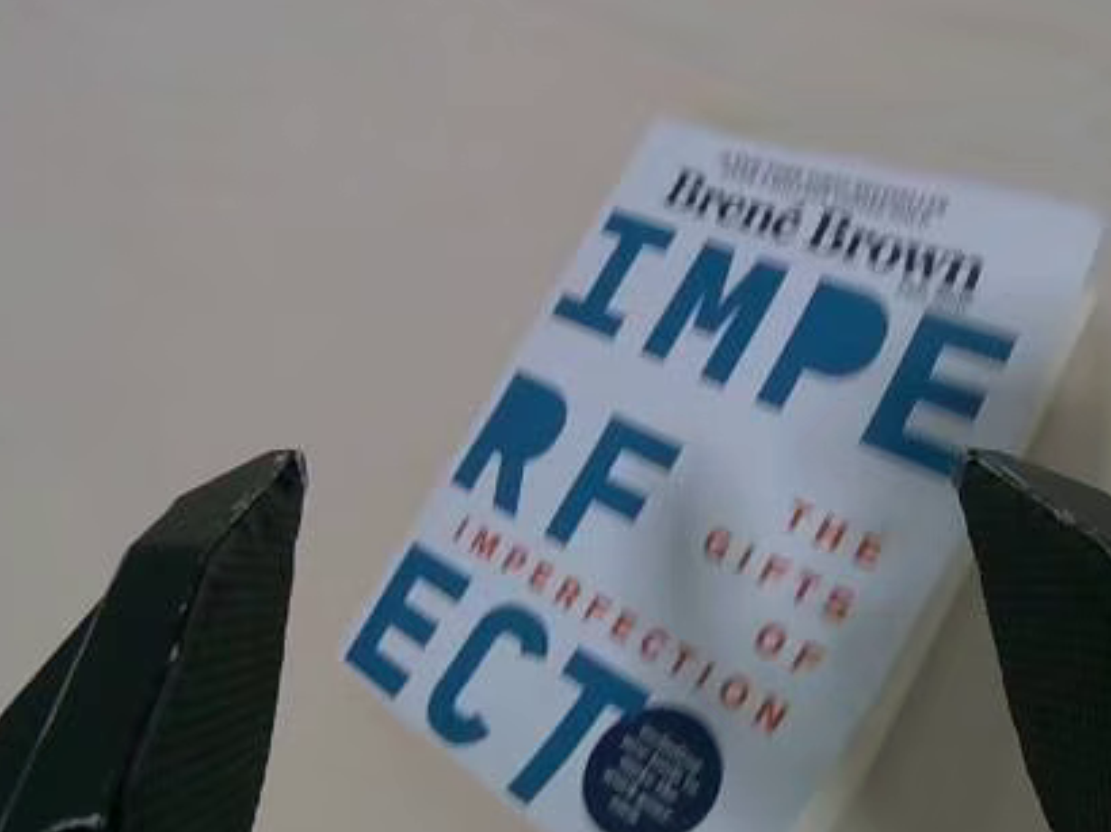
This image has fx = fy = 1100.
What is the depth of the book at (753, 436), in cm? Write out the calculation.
Actual span ~ 20.7 cm
Opposite edges: (539, 827), (899, 171)
Span in the image = sqrt((899 - 539)**2 + (827 - 171)**2) = 748 px
Depth = focal length * actual span / span in the image = 1100 * 20.7 / 748 = 30.4 cm
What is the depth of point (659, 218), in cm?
35.9
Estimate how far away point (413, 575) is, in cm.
34.1
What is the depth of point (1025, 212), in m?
0.291
